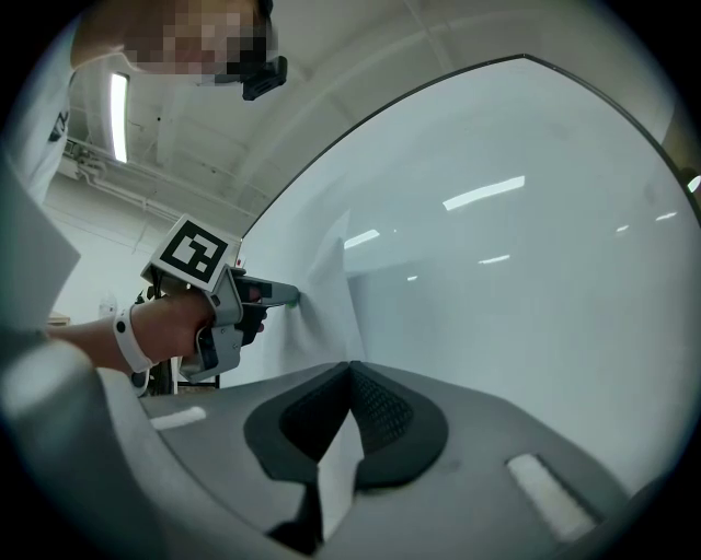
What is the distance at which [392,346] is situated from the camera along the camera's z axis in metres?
0.147

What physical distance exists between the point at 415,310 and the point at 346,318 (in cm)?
8.2

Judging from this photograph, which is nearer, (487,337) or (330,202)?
(487,337)

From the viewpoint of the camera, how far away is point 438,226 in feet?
0.476

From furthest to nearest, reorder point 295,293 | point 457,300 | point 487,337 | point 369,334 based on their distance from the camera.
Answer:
1. point 295,293
2. point 369,334
3. point 457,300
4. point 487,337

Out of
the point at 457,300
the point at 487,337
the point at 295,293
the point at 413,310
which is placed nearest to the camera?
the point at 487,337

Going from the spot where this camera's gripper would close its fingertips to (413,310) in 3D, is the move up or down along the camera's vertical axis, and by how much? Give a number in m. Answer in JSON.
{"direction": "up", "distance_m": 0.024}

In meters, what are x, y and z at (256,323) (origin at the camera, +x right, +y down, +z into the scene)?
(-0.141, 0.068, 0.223)

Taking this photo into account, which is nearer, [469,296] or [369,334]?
[469,296]

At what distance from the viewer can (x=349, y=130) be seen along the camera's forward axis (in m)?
0.318

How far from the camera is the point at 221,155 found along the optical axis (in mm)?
1829

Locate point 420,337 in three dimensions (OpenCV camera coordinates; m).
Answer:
(0.060, 0.052, 0.133)

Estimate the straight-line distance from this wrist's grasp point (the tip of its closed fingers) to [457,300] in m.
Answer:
0.101

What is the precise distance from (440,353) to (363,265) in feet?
0.404

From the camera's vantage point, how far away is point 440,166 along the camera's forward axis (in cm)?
15.5

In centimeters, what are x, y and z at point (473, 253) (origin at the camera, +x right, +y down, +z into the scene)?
(10.3, -2.1, 12.0)

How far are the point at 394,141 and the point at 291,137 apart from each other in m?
2.516

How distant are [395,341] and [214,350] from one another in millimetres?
194

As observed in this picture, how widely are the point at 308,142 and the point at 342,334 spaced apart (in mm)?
2695

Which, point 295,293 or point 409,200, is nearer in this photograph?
point 409,200

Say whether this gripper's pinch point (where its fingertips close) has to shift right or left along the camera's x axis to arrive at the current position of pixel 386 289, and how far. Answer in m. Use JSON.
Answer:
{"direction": "right", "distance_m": 0.043}

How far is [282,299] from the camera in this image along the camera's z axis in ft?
0.729

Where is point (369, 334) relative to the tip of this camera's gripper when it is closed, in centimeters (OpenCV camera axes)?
(2.6, 0.6, 6.0)

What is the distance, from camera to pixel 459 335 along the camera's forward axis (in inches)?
4.46

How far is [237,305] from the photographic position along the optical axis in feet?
0.493

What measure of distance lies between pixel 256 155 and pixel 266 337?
9.448 feet

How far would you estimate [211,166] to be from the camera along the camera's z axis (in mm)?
1942
